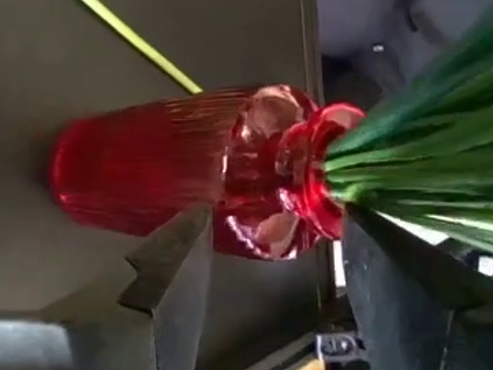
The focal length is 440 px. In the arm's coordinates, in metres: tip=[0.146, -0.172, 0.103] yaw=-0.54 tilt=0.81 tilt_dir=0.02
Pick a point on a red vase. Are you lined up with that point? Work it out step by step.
Red vase: at (189, 167)
Spot straight below the gripper: (244, 221)
Offset right in the image ~ -0.005 m
Offset up in the image ~ 0.016 m
Image right, in the arm's axes = (cos(yaw), sin(yaw)) = (cos(-0.54), sin(-0.54)) = (0.858, -0.514)
Image up, in the arm's axes = (-sin(yaw), cos(yaw)) = (0.514, 0.858)
Move = offset right * image right + offset up * image up = -0.005 * (0.858, -0.514) + 0.016 * (0.514, 0.858) = (0.004, 0.016) m
Target = tip + move = (0.146, -0.172) + (0.004, 0.016) = (0.150, -0.156) m
Length of the move = sqrt(0.004**2 + 0.016**2) = 0.016 m
Lined up (within 0.02 m)? 0.016 < 0.02, so yes
